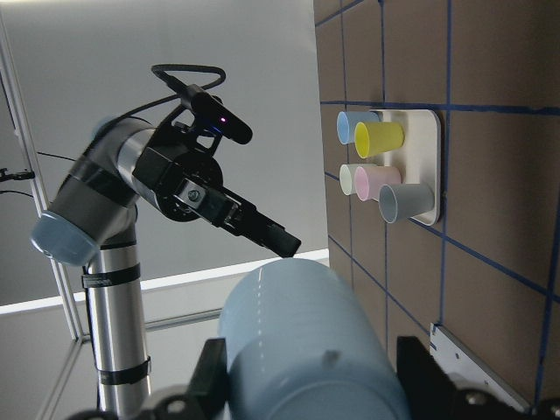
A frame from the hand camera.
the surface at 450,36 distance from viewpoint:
658 millimeters.
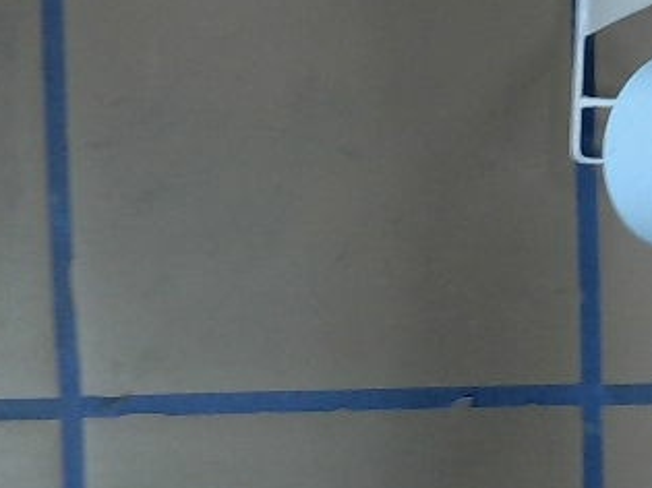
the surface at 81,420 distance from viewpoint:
462 millimeters.
